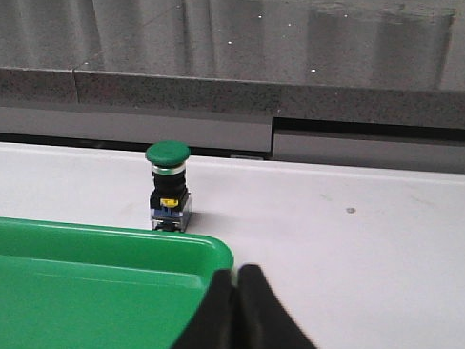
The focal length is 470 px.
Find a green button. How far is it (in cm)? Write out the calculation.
Position in the image: (169, 153)
Edge pixels: (146, 153), (190, 153)
Span in the image = 190 - 146 = 44 px
Real span ≈ 3.7 cm
Depth = focal length · real span / span in the image = 470 · 3.7 / 44 = 39.5 cm
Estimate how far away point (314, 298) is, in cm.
35.7
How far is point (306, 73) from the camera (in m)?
0.527
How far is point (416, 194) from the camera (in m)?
0.491
